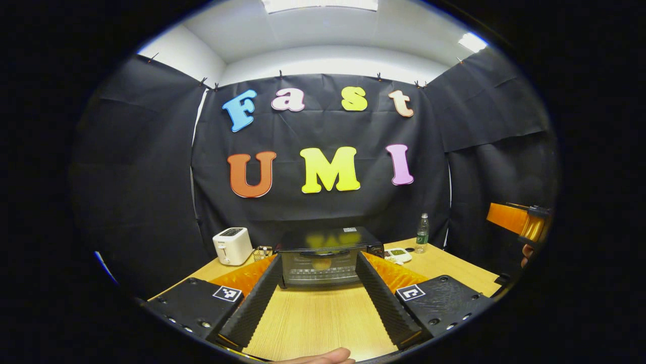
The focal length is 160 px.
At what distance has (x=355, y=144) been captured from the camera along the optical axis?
943 millimetres

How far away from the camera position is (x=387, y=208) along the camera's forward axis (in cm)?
90.4

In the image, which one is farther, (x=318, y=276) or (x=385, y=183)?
(x=385, y=183)

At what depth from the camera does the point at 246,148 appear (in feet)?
2.927

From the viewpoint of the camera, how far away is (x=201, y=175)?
790 mm

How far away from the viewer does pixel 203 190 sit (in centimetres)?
79.4

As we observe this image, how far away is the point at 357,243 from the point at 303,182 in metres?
0.548

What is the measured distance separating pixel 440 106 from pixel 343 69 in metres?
0.845

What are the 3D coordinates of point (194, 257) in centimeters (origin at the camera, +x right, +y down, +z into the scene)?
(-79.5, 51.9, 67.5)

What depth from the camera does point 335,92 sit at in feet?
3.127

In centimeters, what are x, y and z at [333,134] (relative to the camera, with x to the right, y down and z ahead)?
(7.6, -35.0, 94.0)

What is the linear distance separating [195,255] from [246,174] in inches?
27.46

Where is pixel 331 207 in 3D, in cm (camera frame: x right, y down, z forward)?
(6.1, 14.2, 89.3)

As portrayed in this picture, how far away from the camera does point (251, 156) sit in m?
0.894

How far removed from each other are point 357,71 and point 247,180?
4.200 ft

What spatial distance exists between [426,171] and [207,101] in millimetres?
1682

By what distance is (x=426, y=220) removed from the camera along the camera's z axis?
57.3 cm

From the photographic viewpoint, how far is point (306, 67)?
99.2 cm

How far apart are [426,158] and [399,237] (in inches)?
24.59

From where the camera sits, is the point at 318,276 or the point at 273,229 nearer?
the point at 318,276
